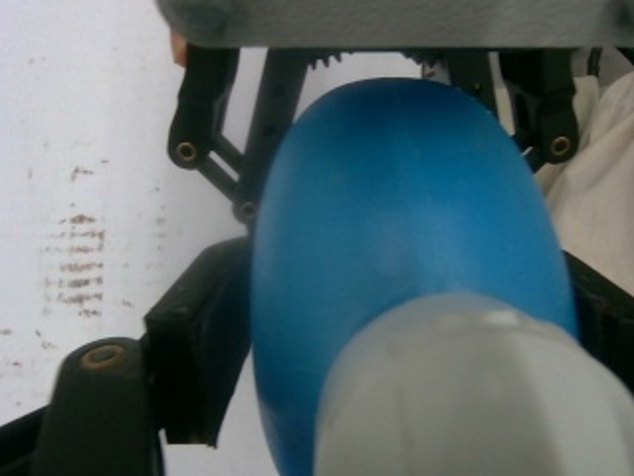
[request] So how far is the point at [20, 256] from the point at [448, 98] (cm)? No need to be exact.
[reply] Close to 34cm.
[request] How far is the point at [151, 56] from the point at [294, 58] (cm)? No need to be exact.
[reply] That's roughly 28cm.
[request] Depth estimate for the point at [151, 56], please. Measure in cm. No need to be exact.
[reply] I'd estimate 31cm.
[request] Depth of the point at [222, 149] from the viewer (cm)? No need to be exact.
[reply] Depth: 10cm.
